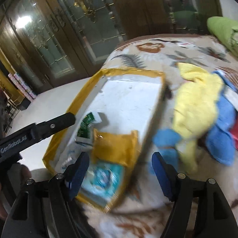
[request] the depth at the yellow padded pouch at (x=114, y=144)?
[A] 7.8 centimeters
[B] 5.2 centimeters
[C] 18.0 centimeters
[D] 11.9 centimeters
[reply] [C] 18.0 centimeters
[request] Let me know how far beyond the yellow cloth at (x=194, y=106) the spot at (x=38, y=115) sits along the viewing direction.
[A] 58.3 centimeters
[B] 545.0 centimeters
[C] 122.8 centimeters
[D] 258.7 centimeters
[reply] [C] 122.8 centimeters
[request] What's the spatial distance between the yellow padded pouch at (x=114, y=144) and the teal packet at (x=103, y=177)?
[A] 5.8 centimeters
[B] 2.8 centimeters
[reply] [A] 5.8 centimeters
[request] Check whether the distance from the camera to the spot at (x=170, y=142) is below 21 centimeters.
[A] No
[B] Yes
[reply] [B] Yes
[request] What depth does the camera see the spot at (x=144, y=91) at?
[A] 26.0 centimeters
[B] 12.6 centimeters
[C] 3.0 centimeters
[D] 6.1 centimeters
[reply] [A] 26.0 centimeters
